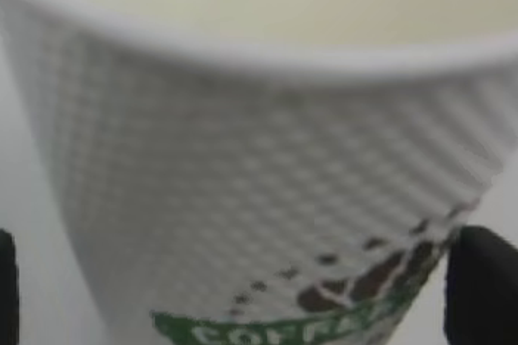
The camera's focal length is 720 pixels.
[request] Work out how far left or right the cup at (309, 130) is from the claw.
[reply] right 0.5cm
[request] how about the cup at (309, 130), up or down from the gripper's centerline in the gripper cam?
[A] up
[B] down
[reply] [A]
